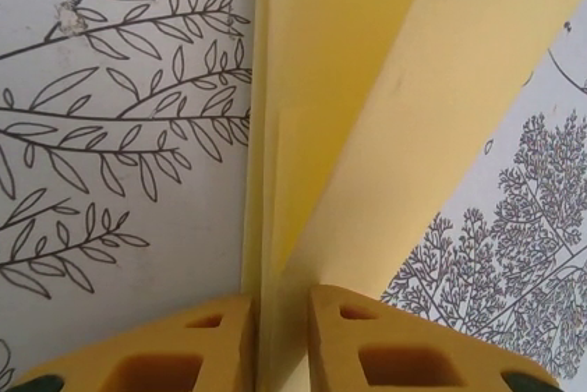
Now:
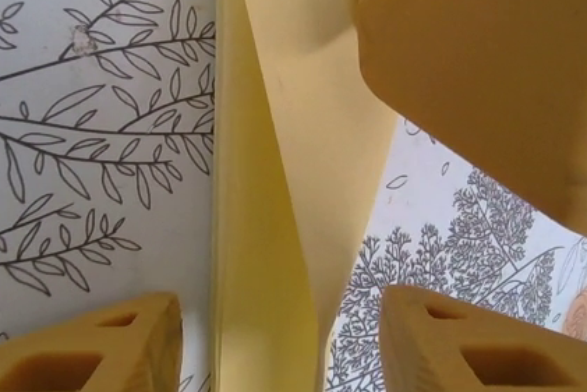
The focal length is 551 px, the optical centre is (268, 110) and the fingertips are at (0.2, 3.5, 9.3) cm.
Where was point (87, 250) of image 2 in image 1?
[88, 248]
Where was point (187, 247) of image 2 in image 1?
[201, 242]
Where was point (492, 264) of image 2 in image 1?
[545, 249]
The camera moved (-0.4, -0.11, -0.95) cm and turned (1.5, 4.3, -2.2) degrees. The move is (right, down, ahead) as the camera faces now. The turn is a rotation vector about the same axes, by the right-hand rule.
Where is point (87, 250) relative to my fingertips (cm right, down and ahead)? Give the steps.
In image 1: (88, 248)
Lens distortion: small
Corrected for the turn = (88, 248) rotated by (-1.5, -4.3, 2.2) degrees = (34, 260)
Disparity in x = 34 − 87 = -53 px
Pixels from centre = 34 − 268 = -234 px
Depth = (focal length × move right − pixels from centre × move ahead) ÷ disparity = (551 × (-0.4) − (-234) × (-0.95)) ÷ (-53) = (-220.4 − 222.3) ÷ (-53) = -442.7 ÷ (-53) = 8.4 cm
Right of the camera = (x − centre x) × depth ÷ focal length = (87 − 268) × 8.4 ÷ 551 = -2.8 cm
Down from the camera = (y − centre y) × depth ÷ focal length = (250 − 110) × 8.4 ÷ 551 = 2.1 cm
From the fingertips = (right, down, depth) − fingertips = (-2.8, 2.1, 8.4) − (0.2, 3.5, 9.3) = (-3.0, -1.4, -0.9) cm
Would the fingertips close on that exact spot? maybe
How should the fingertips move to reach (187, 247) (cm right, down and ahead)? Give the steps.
In image 1: (201, 242)
Lens distortion: small
Corrected for the turn = (201, 242) rotated by (-1.5, -4.3, 2.2) degrees = (153, 256)
Disparity in x = 153 − 187 = -34 px
Pixels from centre = 153 − 268 = -115 px
Depth = (focal length × move right − pixels from centre × move ahead) ÷ disparity = (551 × (-0.4) − (-115) × (-0.95)) ÷ (-34) = (-220.4 − 109.25) ÷ (-34) = -329.65 ÷ (-34) = 9.7 cm
Right of the camera = (x − centre x) × depth ÷ focal length = (187 − 268) × 9.7 ÷ 551 = -1.4 cm
Down from the camera = (y − centre y) × depth ÷ focal length = (247 − 110) × 9.7 ÷ 551 = 2.4 cm
From the fingertips = (right, down, depth) − fingertips = (-1.4, 2.4, 9.7) − (0.2, 3.5, 9.3) = (-1.6, -1.1, 0.4) cm
Would the fingertips close on that exact spot? maybe
